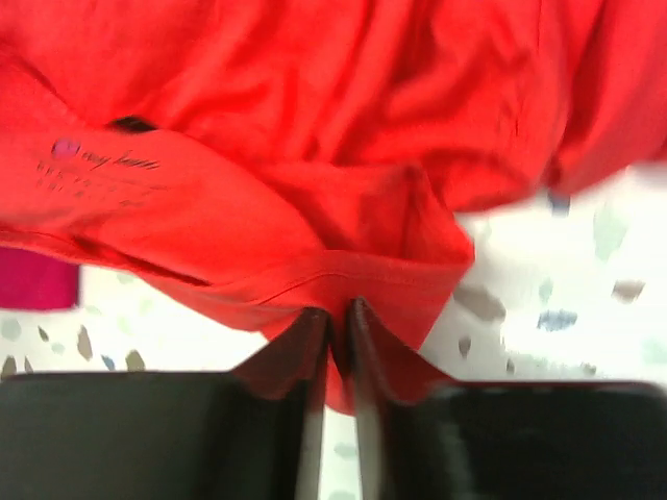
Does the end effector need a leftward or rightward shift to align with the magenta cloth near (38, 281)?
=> left
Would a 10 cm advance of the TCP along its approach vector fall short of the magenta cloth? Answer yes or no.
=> no
